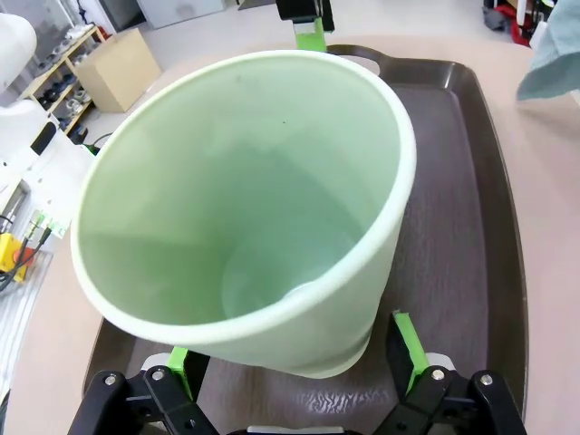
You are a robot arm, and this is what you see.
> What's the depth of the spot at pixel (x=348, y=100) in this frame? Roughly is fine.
approx. 0.08 m
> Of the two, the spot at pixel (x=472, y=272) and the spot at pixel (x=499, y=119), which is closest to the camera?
the spot at pixel (x=472, y=272)
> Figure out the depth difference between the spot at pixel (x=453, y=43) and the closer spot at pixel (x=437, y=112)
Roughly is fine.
approx. 0.07 m
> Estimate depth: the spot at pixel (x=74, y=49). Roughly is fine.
approx. 2.01 m
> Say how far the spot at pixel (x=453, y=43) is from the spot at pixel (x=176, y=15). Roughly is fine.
approx. 3.75 m
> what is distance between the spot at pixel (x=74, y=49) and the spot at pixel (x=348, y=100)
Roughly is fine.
approx. 3.01 m
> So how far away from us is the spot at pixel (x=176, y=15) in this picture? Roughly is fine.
approx. 3.03 m
